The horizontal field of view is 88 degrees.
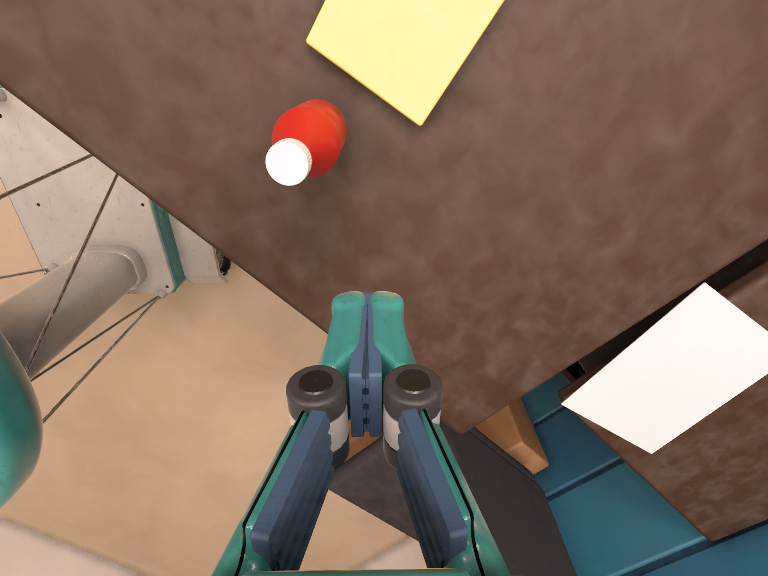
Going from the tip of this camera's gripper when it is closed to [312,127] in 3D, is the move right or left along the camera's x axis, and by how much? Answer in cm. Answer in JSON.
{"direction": "left", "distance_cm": 4.8}

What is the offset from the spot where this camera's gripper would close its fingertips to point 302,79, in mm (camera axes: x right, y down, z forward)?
(-73, -220, 248)

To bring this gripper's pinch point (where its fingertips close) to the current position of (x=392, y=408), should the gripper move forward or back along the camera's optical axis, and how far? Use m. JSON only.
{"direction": "back", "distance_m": 0.038}

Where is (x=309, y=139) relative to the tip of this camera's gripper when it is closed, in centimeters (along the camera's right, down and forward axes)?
(-4.8, -12.5, 14.9)

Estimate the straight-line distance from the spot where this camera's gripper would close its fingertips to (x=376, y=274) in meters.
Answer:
0.354

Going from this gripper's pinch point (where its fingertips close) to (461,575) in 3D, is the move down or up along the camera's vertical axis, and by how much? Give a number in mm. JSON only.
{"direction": "down", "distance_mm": 21}

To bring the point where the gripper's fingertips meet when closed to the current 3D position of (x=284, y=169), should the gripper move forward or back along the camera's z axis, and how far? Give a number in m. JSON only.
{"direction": "forward", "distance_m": 0.123}

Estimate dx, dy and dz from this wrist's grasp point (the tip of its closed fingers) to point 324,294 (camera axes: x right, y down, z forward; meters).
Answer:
(-0.070, -0.010, 0.365)

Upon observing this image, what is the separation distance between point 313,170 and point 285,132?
3.3 centimetres

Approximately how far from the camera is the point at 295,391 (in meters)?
0.096

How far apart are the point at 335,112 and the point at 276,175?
0.450 feet

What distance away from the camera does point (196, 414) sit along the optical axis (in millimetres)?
1646

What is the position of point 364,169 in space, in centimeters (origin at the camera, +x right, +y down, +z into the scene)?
(-2.1, -12.7, 42.5)

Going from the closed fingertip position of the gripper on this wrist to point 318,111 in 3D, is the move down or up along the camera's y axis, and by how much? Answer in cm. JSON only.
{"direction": "up", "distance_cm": 15.8}

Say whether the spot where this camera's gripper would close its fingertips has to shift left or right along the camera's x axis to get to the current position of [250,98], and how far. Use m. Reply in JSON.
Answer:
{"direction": "left", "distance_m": 0.126}

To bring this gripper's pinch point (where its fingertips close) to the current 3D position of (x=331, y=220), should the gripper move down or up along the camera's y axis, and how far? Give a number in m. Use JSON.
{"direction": "up", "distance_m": 0.096}

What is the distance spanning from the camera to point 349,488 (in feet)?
3.623

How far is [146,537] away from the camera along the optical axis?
2.073 metres

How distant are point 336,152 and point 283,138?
6.4 cm

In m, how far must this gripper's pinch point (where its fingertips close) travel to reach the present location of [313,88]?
0.336
